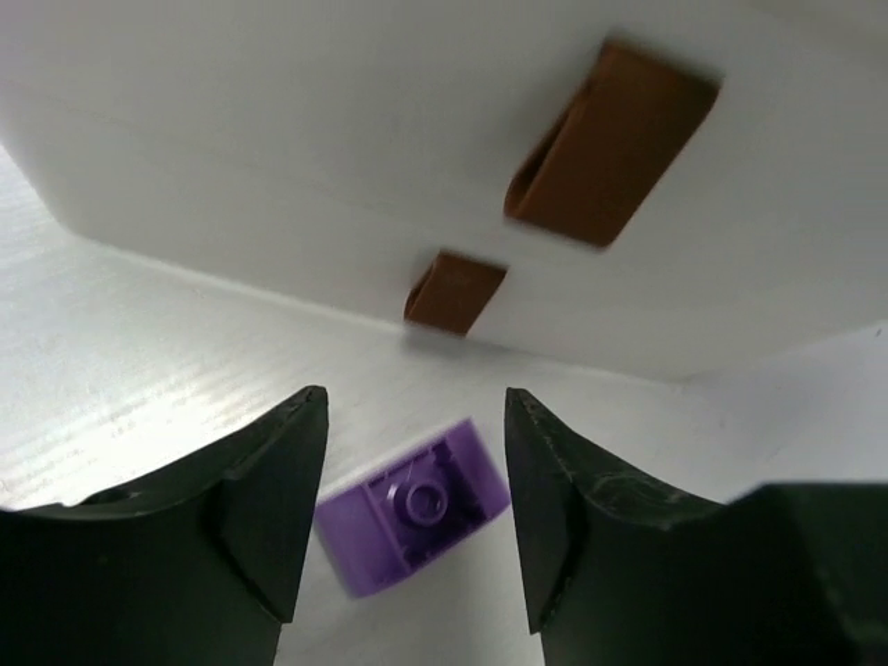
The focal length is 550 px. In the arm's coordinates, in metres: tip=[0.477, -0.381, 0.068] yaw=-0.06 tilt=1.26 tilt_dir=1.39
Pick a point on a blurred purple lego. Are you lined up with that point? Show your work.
Blurred purple lego: pixel (412, 507)
Where the gripper would land if lowered straight down: (376, 428)
Error right in the picture ≈ 0.009 m
Error up in the picture ≈ -0.028 m
Picture right, in the arm's axes = (cos(yaw), sin(yaw)) = (cos(-0.06), sin(-0.06)) = (0.998, -0.060)
Picture up, in the arm's axes = (-sin(yaw), cos(yaw)) = (0.060, 0.998)
Move = error right × picture right + error up × picture up = 0.009 × (0.998, -0.060) + (-0.028) × (0.060, 0.998) = (0.007, -0.028) m
New position = tip + move = (0.477, -0.381) + (0.007, -0.028) = (0.484, -0.409) m
Length of the move = √(0.007² + (-0.028)²) = 0.029 m
Lined up (within 0.02 m)? 0.029 ≥ 0.02, so no
